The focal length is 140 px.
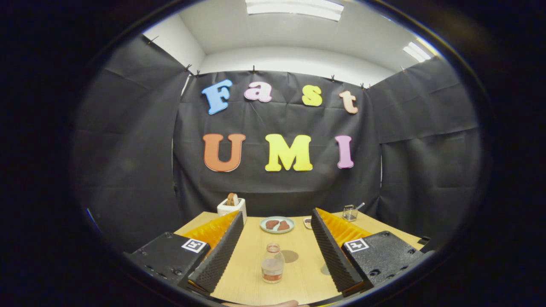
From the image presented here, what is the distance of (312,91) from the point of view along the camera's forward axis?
3.553 ft

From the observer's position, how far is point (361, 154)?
105.5 cm

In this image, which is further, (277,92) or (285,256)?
(277,92)

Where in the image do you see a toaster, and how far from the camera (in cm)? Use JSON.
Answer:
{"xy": [231, 207], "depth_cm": 65.0}

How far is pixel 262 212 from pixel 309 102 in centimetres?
106.4

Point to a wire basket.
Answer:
(350, 212)

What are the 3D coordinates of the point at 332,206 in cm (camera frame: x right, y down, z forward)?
(43.9, 43.1, 98.0)

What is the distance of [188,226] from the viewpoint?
1.963ft

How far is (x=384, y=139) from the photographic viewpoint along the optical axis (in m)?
1.017

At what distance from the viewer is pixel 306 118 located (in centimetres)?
105.1

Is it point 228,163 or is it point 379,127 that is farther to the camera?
point 379,127

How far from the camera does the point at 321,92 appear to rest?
109.7cm

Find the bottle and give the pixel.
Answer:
(273, 263)

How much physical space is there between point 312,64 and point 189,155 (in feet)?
5.186

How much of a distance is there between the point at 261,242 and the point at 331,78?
5.457 ft

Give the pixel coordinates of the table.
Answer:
(243, 272)

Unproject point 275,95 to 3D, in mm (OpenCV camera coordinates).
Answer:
(-15, -595, 1040)

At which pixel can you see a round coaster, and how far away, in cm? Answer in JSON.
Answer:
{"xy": [290, 256], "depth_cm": 41.9}

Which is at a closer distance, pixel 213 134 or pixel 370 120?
pixel 213 134

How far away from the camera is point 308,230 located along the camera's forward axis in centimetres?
66.4

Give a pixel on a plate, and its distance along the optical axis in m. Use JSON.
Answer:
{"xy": [277, 224], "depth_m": 0.729}

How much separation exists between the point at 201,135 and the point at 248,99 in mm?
494

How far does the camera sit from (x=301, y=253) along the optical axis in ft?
1.424
